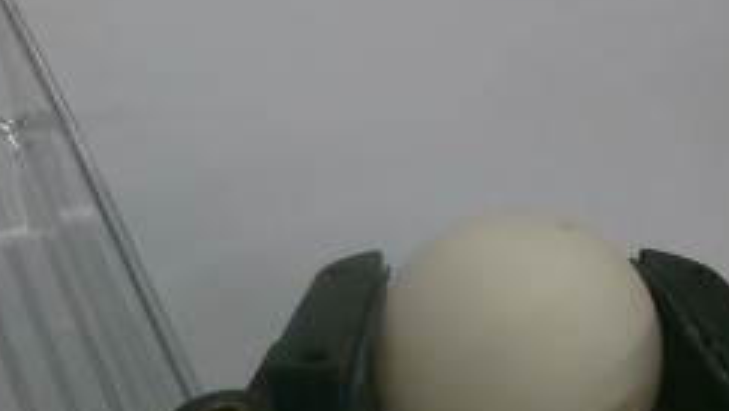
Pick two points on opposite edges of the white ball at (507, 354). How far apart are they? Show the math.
Actual size ≈ 3.7 cm
Edges: (379, 354), (661, 354)
Size in the image = 661 - 379 = 282 px
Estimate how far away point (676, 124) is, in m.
0.354
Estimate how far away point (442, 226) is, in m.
0.263
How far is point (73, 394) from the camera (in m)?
0.185
